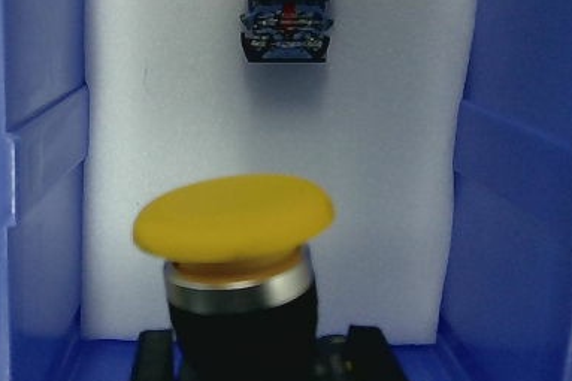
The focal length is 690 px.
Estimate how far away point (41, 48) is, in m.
0.243
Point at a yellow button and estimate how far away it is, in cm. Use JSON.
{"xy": [227, 220], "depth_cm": 13.7}
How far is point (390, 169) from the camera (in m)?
0.319
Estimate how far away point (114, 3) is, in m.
0.306
